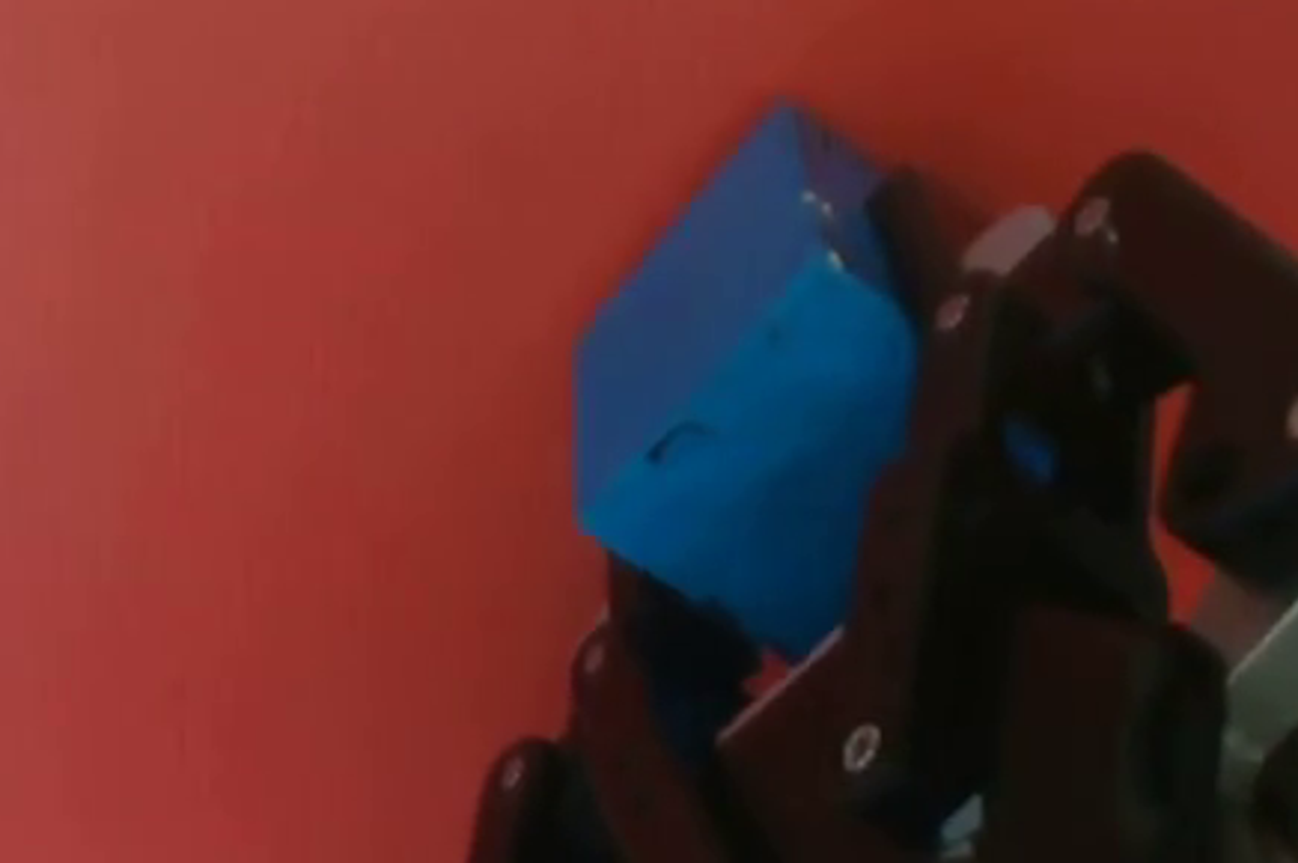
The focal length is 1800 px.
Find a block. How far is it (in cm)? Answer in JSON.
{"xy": [742, 421], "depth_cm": 22.7}
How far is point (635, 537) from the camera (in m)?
0.238
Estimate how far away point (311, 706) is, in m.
0.326
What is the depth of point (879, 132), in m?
0.266
